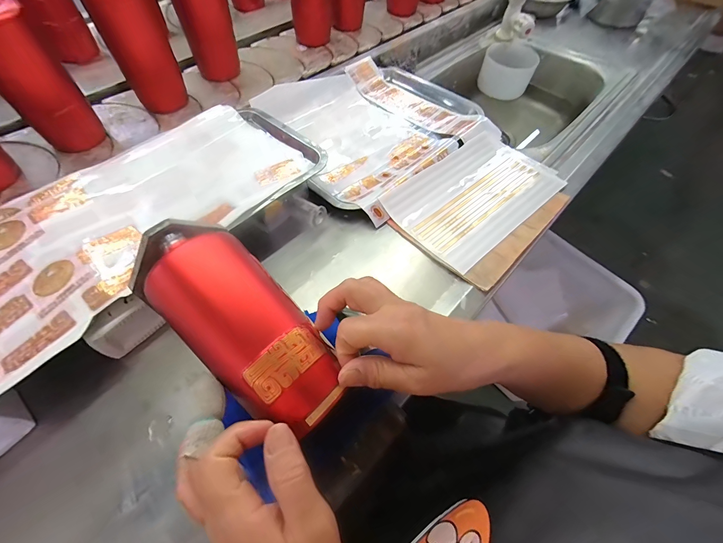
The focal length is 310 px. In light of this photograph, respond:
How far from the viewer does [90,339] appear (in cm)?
29.7

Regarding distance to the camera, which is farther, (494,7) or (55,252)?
(494,7)

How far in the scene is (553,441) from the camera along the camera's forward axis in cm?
23.5

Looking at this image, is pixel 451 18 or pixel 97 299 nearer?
pixel 97 299

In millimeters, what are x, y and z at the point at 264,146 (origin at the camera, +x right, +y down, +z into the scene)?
(-140, -180, 449)

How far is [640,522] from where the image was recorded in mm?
161

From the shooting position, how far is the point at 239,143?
451 mm

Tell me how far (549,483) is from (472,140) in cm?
47.0

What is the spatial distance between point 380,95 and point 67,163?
1.716 feet

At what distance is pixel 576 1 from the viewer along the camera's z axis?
786 millimetres

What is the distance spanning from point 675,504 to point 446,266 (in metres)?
0.278

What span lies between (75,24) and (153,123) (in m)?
0.259

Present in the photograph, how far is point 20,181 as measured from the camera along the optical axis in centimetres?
44.5

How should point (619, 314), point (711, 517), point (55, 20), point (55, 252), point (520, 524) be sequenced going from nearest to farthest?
point (711, 517)
point (520, 524)
point (55, 252)
point (55, 20)
point (619, 314)

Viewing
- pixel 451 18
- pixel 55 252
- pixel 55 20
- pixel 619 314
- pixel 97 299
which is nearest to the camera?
pixel 97 299

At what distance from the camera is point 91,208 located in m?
0.369

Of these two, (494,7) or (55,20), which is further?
(494,7)

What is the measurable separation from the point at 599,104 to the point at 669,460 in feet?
2.128

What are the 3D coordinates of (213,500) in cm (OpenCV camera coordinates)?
(-8.3, 12.8, 17.5)

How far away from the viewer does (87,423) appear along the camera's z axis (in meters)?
0.309

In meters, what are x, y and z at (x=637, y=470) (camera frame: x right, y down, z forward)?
(0.162, 0.117, 0.184)

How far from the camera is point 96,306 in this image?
30.0 cm

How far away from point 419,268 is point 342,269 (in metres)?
0.097
